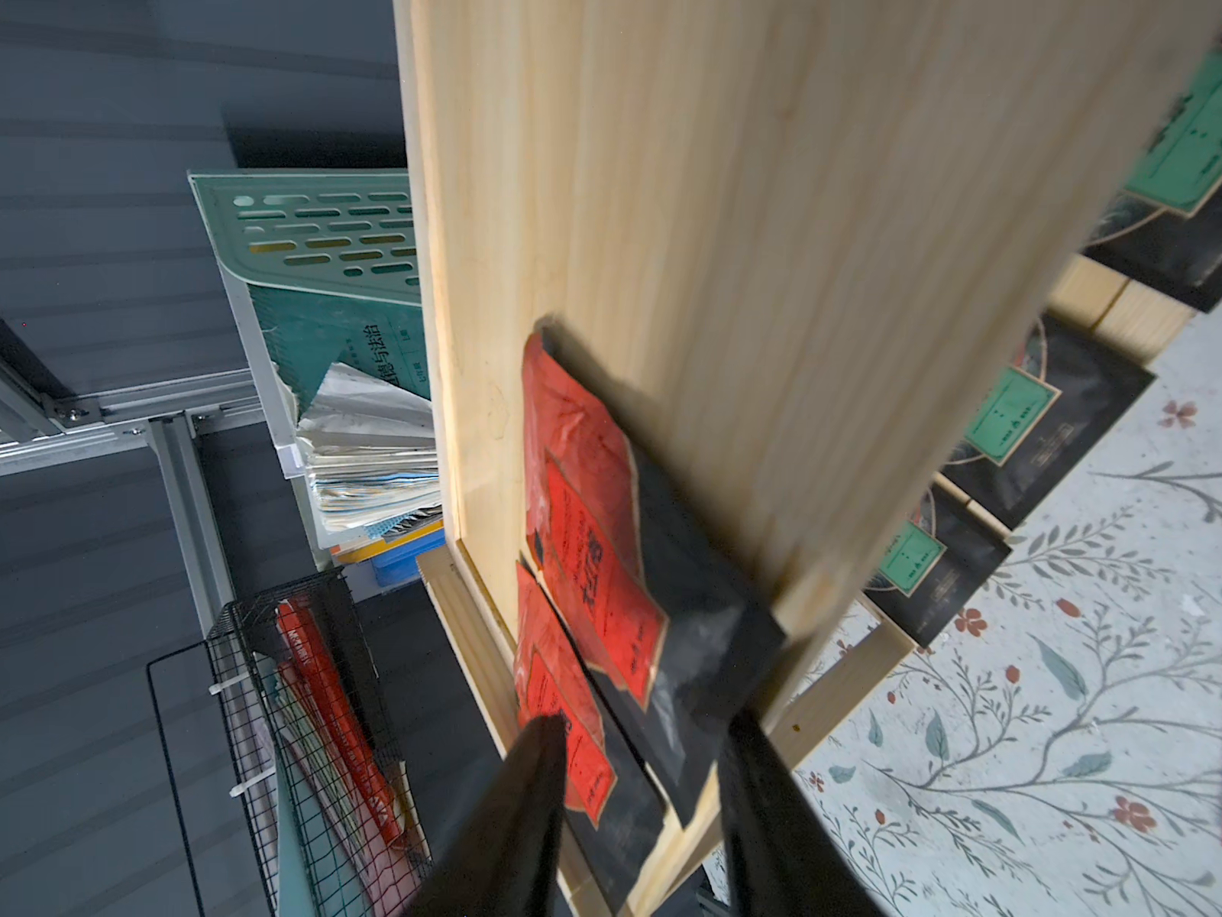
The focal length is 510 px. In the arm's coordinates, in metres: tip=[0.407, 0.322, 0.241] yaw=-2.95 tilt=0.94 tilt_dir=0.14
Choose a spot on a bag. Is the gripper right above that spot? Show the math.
Bag: pixel (1069, 387)
Going straight down, the gripper lands at: (682, 720)
Gap right in the picture ~ -0.005 m, after correcting for the viewing angle (in raw pixels, the point is right of the landing spot)
Gap up in the picture ~ 0.026 m
Picture right, in the arm's axes = (cos(yaw), sin(yaw)) = (cos(-2.95), sin(-2.95)) = (-0.982, -0.190)
Picture up, in the arm's axes = (-sin(yaw), cos(yaw)) = (0.190, -0.982)
Move = gap right * picture right + gap up * picture up = -0.005 * (-0.982, -0.190) + 0.026 * (0.190, -0.982) = (0.010, -0.025) m
New position = tip + move = (0.407, 0.322) + (0.010, -0.025) = (0.417, 0.297) m
Distance to move = sqrt(0.010**2 + (-0.025)**2) = 0.027 m
Lined up (within 0.02 m)? 0.027 >= 0.02, so no
